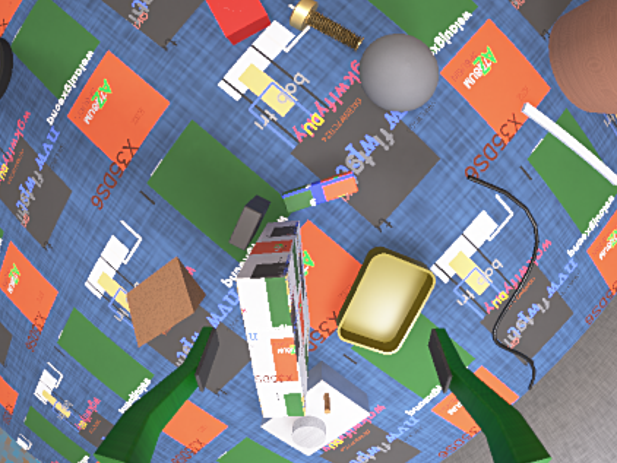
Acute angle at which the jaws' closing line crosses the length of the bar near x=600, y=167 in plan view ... 25 degrees
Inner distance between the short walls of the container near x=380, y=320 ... 4 inches
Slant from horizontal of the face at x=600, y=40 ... 87 degrees
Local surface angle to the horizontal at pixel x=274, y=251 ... 90 degrees
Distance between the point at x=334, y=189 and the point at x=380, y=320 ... 6 inches
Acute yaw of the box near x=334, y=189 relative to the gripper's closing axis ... 18 degrees
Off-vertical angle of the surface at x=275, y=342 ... 90 degrees
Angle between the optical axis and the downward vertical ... 15 degrees
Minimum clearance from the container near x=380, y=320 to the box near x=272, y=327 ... 1 inch
